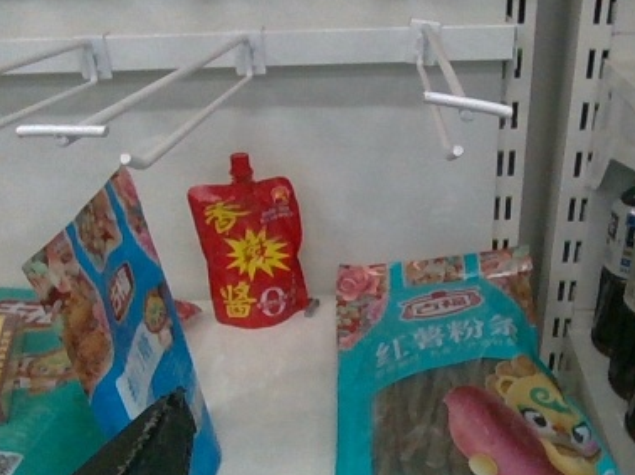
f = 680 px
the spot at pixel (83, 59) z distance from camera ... 60 centimeters
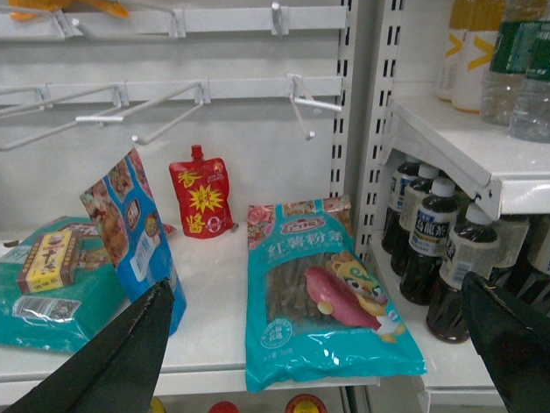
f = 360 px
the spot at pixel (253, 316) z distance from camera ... 47 centimeters
